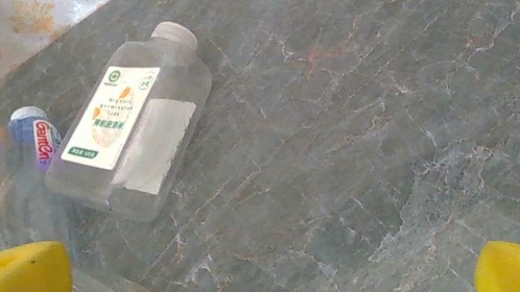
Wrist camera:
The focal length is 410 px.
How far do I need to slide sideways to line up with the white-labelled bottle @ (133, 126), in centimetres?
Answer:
10.1 centimetres left
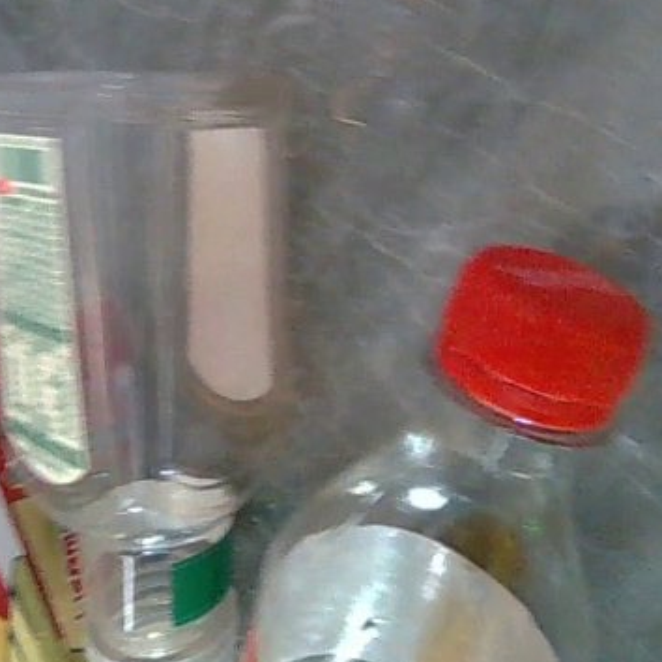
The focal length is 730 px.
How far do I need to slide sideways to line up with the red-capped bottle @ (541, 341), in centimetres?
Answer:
3.1 centimetres right
